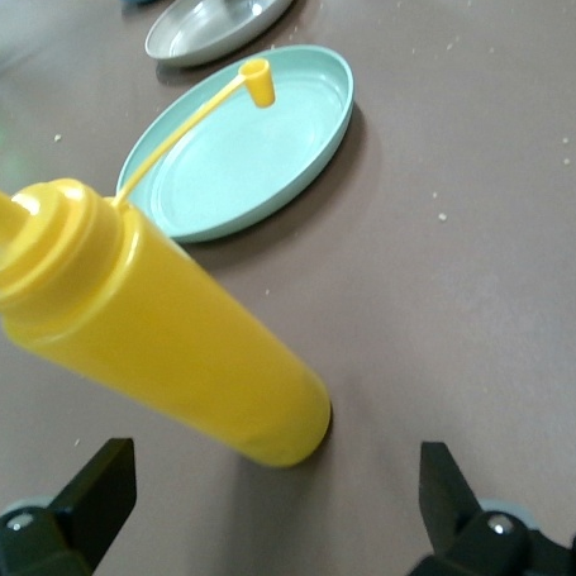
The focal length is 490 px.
the on-screen vertical direction for getting the yellow squeeze bottle to the mint green plate at (248, 158) is up
Direction to move the gripper sideways, toward the mint green plate at (248, 158): left.
To align with the gripper, the yellow squeeze bottle must be shifted in the image frame to the right.
the yellow squeeze bottle is the destination; in depth from the camera, the mint green plate at (248, 158) goes closer
